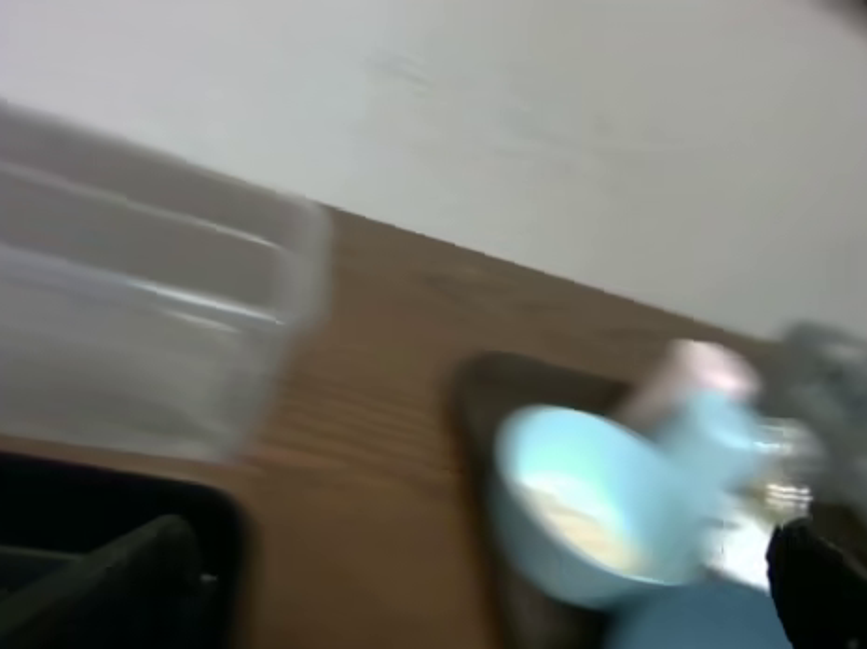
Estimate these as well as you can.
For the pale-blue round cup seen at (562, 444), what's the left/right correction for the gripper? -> Something like 4.6 cm right.
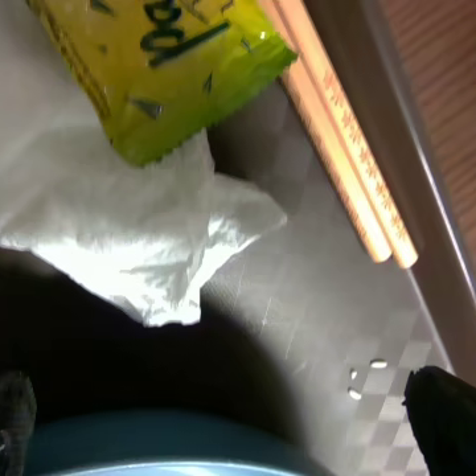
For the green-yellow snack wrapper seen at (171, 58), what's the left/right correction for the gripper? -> Something like 1.1 cm left.
